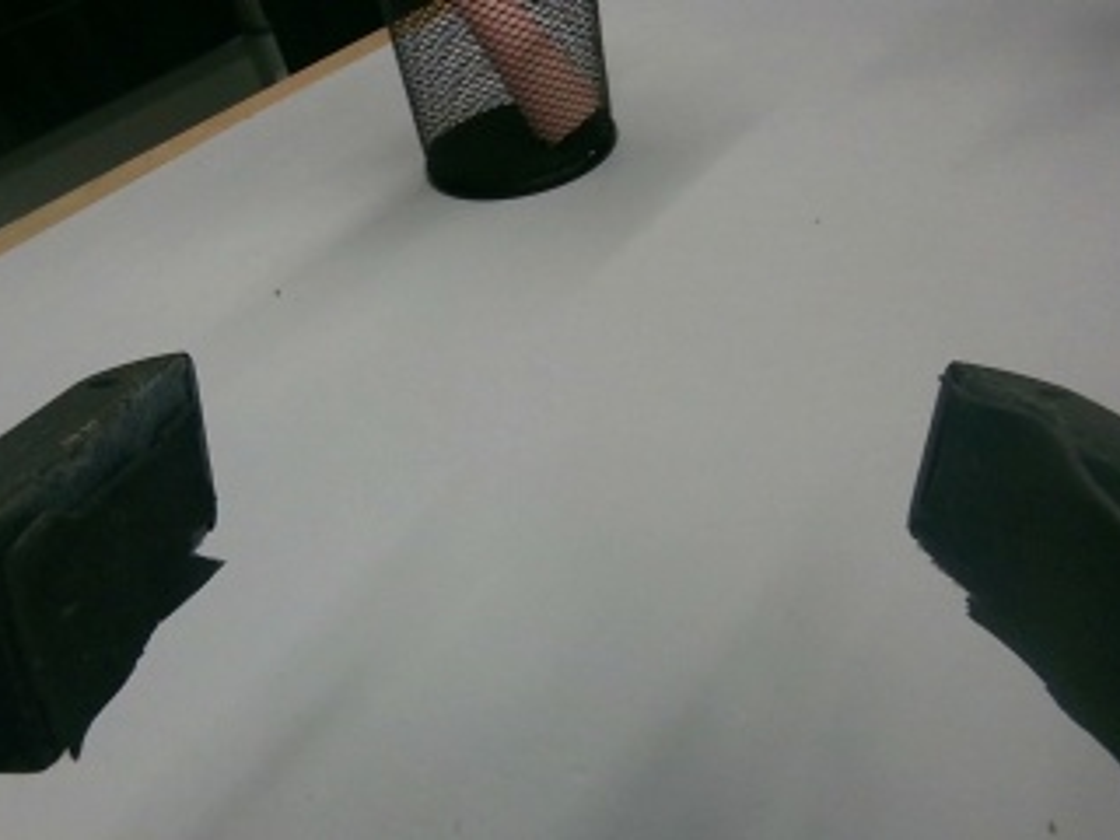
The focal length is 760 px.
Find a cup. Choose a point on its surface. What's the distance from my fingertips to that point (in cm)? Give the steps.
Where the fingertips would meet: pixel (541, 387), depth: about 10.8 cm
Cup: pixel (509, 96), depth: about 27.9 cm
Ahead = object depth - fingertip depth = 27.9 - 10.8 = 17.1 cm
Right of the fingertips: about -0.4 cm
Down from the fingertips: about -11.5 cm
Total distance = sqrt(ahead^2 + right^2 + down^2) = sqrt(17.1^2 + (-0.4)^2 + (-11.5)^2) = 20.6 cm
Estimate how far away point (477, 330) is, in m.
0.241
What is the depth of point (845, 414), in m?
0.184
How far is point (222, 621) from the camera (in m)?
0.177
